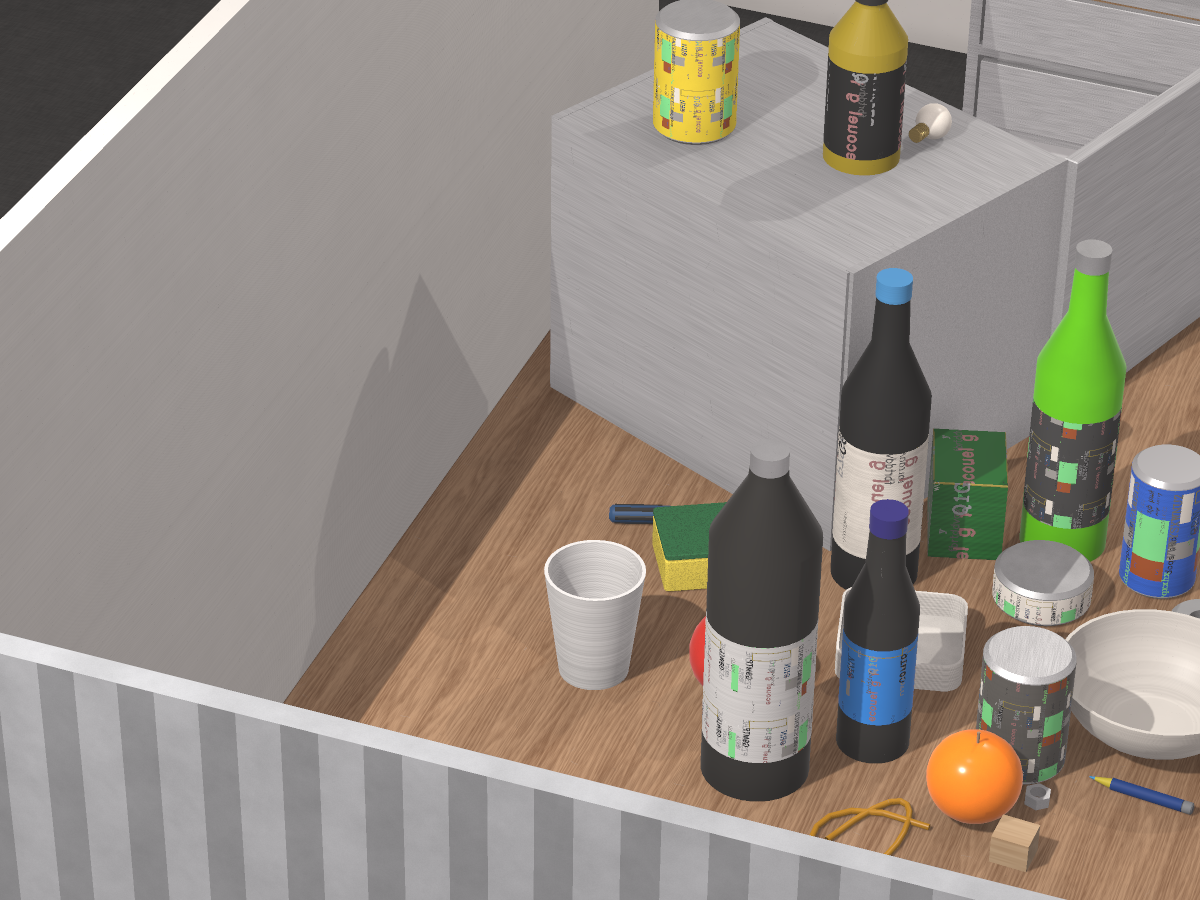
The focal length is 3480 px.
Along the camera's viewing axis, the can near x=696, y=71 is 3.0 metres out.
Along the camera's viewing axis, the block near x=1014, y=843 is 2.7 metres out.
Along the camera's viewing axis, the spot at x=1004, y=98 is 4.5 metres out.
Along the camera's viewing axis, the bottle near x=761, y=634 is 2.7 metres out.
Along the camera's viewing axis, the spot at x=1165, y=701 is 2.9 metres out.
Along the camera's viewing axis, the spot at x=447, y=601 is 3.0 metres out.
